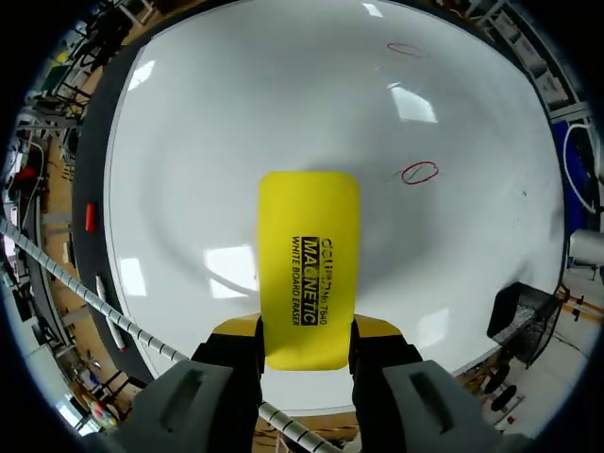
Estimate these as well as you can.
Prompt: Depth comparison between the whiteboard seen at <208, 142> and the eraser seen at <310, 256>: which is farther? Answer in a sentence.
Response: The whiteboard is farther.

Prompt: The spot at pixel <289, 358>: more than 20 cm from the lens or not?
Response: nope

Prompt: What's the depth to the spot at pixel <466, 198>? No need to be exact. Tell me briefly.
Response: Roughly 15 cm.

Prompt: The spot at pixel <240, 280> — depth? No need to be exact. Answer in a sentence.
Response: I'd estimate 15 cm.

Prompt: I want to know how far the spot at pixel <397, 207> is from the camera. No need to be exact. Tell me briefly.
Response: 15 cm.

